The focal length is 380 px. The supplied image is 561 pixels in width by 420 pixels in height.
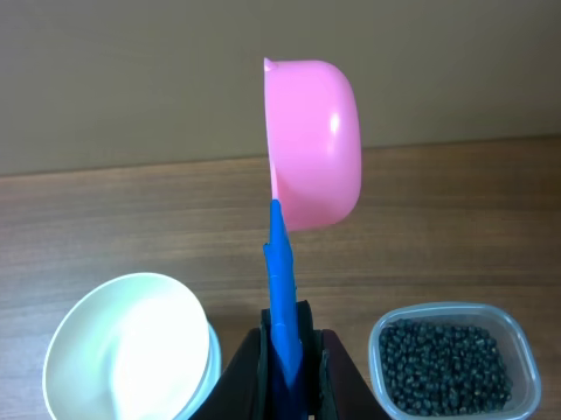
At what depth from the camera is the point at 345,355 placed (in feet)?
0.252

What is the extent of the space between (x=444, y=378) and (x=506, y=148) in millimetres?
404

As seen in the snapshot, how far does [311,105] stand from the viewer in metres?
0.115

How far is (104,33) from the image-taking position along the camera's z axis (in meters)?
0.450

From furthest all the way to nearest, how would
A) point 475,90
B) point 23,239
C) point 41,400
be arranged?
point 23,239 > point 475,90 > point 41,400

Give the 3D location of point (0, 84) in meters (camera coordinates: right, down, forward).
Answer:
(-0.371, -0.167, 0.510)

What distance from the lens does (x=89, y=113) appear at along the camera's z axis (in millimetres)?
556

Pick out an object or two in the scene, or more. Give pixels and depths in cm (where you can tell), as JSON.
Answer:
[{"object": "pink scoop", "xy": [316, 139], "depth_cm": 11.3}, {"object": "clear tub", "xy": [514, 338]}, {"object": "black pellets", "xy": [445, 364], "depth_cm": 39.4}]

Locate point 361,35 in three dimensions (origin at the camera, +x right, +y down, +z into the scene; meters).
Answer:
(0.099, -0.213, 0.456)

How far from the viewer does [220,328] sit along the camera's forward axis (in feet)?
1.612

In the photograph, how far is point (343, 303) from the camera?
493 millimetres

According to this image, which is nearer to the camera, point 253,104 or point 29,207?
point 253,104

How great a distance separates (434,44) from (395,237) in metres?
0.259

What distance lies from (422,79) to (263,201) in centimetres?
28.8

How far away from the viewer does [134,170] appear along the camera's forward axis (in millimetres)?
650

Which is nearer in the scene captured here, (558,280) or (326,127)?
(326,127)

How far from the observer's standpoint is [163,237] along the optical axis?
1.884 ft

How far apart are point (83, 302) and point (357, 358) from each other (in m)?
0.319
